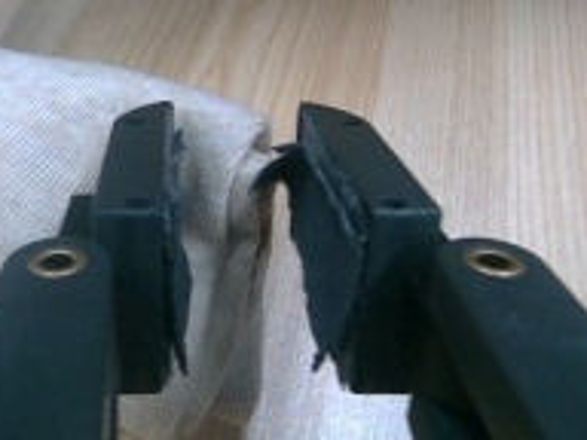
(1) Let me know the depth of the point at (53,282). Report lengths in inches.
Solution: around 2.5 in
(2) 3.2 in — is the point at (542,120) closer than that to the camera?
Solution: no
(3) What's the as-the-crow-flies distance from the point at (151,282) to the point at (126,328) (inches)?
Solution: around 0.2 in
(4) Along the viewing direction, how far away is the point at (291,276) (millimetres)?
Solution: around 133 mm
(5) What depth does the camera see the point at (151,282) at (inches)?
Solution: around 2.8 in
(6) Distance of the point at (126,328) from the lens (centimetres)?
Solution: around 7.0 cm
